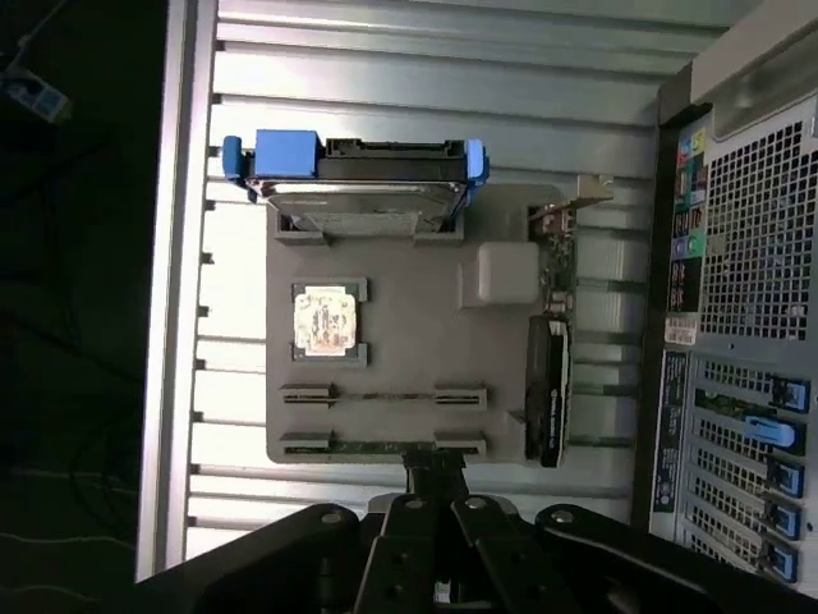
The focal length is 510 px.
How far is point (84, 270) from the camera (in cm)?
114.6
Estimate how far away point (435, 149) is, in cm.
22.2
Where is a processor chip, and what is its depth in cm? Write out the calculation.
Position in the image: (325, 319)
Edges: (325, 285), (325, 356)
Apparent size = 356 - 285 = 71 px
Physical size ≈ 4.9 cm
Depth = focal length · physical size / apparent size = 510 · 4.9 / 71 = 35.2 cm
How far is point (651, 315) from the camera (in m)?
0.365
